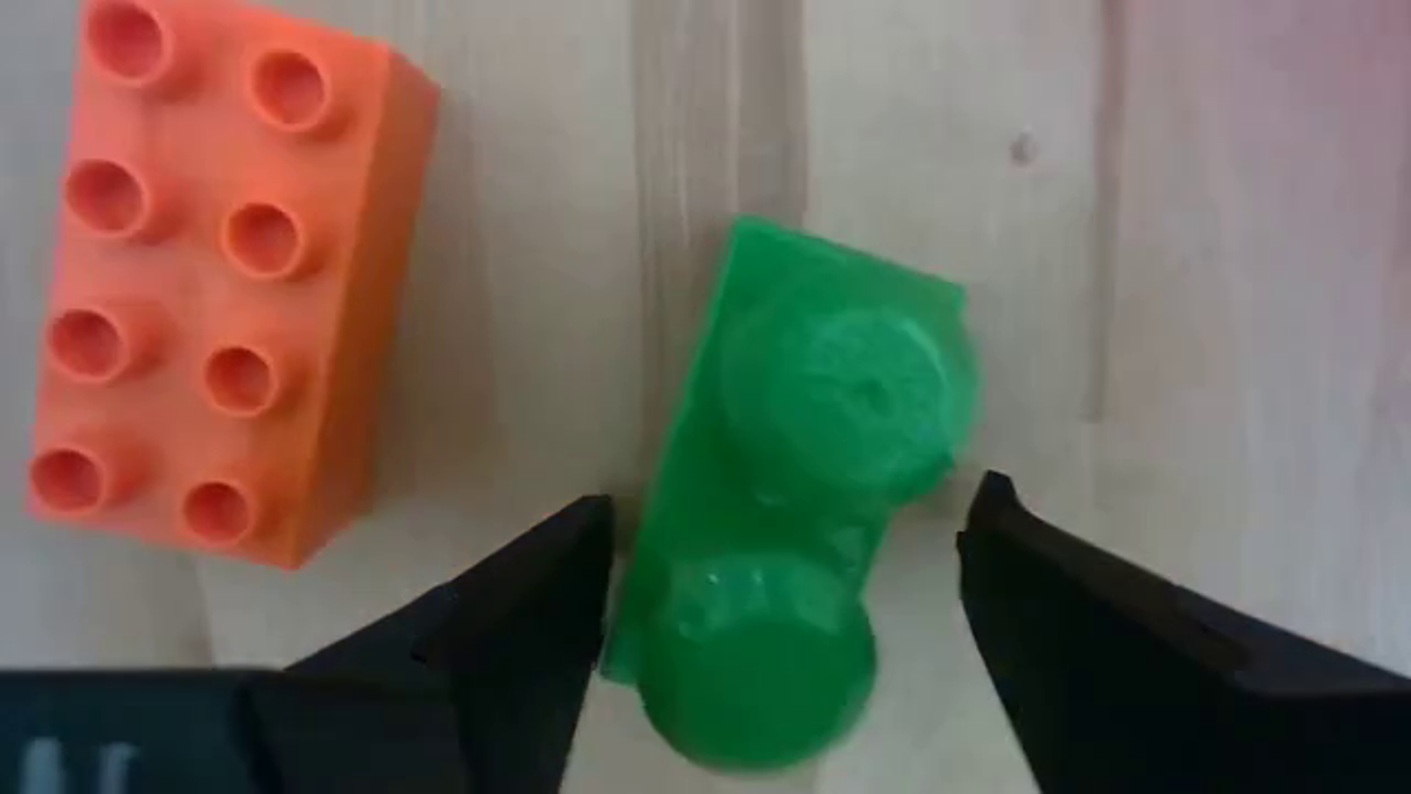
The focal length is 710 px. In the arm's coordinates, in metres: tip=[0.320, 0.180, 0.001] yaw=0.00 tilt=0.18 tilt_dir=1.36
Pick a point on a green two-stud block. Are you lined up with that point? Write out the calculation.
Green two-stud block: pixel (805, 442)
Spot straight below the gripper: (777, 521)
Gap right in the picture ~ -0.002 m
Gap up in the picture ~ 0.020 m
Picture right, in the arm's axes = (cos(yaw), sin(yaw)) = (cos(0.00), sin(0.00)) = (1.000, 0.000)
Picture up, in the arm's axes = (-sin(yaw), cos(yaw)) = (0.000, 1.000)
Move = gap right * picture right + gap up * picture up = -0.002 * (1.000, 0.000) + 0.020 * (0.000, 1.000) = (-0.002, 0.020) m
New position = tip + move = (0.320, 0.180) + (-0.002, 0.020) = (0.318, 0.200) m
Distance to move = sqrt((-0.002)**2 + 0.020**2) = 0.02010 m
Lined up (within 0.02 m)? 0.02010 >= 0.02, so no
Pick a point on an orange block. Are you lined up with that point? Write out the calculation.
Orange block: pixel (210, 309)
Spot straight below the gripper: (777, 521)
Gap right in the picture ~ -0.070 m
Gap up in the picture ~ 0.033 m
Picture right, in the arm's axes = (cos(yaw), sin(yaw)) = (cos(0.00), sin(0.00)) = (1.000, 0.000)
Picture up, in the arm's axes = (-sin(yaw), cos(yaw)) = (0.000, 1.000)
Move = gap right * picture right + gap up * picture up = -0.070 * (1.000, 0.000) + 0.033 * (0.000, 1.000) = (-0.070, 0.033) m
New position = tip + move = (0.320, 0.180) + (-0.070, 0.033) = (0.250, 0.213) m
Distance to move = sqrt((-0.070)**2 + 0.033**2) = 0.077 m
Lined up (within 0.02 m)? 0.077 >= 0.02, so no
